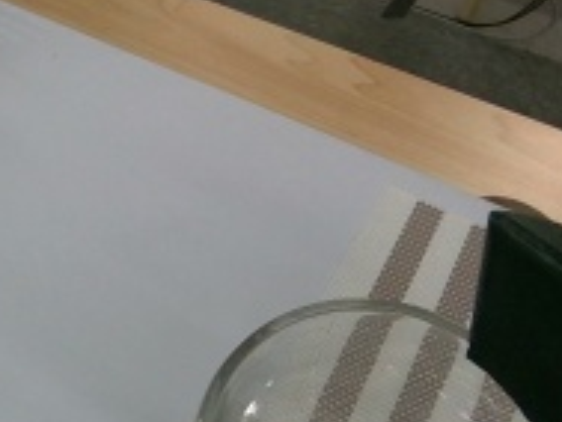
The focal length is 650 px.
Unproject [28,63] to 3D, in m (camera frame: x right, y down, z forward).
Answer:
(-0.125, -0.073, 0.303)

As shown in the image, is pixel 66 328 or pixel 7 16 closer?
pixel 66 328

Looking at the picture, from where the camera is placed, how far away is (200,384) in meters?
0.21

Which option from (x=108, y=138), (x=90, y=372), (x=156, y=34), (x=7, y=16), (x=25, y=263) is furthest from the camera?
(x=156, y=34)

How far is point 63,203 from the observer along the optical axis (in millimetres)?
253

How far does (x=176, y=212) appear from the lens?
10.17 inches

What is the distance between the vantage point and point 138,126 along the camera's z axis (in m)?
0.28

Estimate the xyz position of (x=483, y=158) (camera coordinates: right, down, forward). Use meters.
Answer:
(0.093, -0.025, 0.327)

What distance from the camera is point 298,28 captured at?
1.40 meters

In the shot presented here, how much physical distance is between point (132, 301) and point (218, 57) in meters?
0.17

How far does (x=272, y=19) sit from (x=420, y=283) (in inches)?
49.15

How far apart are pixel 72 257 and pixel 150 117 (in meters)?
0.08

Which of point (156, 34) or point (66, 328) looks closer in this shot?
point (66, 328)

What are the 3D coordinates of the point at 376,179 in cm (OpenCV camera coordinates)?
(3.8, -1.3, 28.2)

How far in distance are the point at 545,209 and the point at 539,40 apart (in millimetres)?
1277

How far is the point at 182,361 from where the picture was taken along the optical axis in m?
0.22

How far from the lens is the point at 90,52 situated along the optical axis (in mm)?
313

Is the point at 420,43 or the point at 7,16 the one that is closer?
the point at 7,16

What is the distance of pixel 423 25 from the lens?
4.773 ft

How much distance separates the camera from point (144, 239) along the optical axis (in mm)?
248

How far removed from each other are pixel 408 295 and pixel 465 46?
1277 mm

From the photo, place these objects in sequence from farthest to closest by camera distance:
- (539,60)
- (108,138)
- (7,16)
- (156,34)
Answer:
1. (539,60)
2. (156,34)
3. (7,16)
4. (108,138)

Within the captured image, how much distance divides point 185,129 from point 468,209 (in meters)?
0.12
